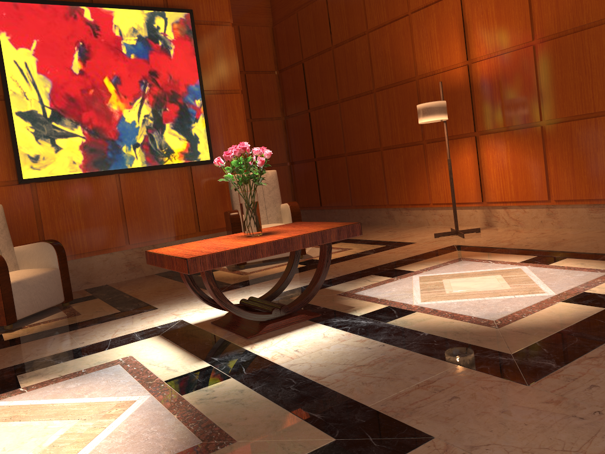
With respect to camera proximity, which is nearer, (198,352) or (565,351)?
(565,351)

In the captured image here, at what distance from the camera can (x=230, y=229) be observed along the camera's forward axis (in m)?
5.39

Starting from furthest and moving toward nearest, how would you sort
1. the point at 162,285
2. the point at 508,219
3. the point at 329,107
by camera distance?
the point at 329,107 → the point at 508,219 → the point at 162,285

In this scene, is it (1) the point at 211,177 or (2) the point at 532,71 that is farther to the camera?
(1) the point at 211,177

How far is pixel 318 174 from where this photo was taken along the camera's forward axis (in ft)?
28.3

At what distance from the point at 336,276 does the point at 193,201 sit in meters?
2.31

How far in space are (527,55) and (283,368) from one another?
4.31 m

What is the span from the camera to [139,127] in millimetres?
5557

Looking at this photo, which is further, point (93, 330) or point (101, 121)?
point (101, 121)

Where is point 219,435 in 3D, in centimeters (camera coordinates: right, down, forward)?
(-30, 82, 188)

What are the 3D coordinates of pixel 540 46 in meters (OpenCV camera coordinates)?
(2.33, -1.57, 5.14)

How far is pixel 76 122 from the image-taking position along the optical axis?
17.1ft

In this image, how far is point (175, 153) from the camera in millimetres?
5766

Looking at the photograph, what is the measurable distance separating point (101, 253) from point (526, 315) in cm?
420

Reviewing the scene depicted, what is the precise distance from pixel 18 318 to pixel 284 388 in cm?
278

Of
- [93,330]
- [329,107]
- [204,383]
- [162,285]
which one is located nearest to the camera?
[204,383]

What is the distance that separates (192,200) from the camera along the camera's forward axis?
5951 millimetres

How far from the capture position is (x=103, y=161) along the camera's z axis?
5.35 metres

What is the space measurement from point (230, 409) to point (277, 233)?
1.36 meters

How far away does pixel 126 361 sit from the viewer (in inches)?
112

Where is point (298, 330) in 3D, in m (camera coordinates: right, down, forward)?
(-0.02, 0.71, 3.01)

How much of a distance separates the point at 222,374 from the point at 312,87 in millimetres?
6499

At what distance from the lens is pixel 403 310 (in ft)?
10.3
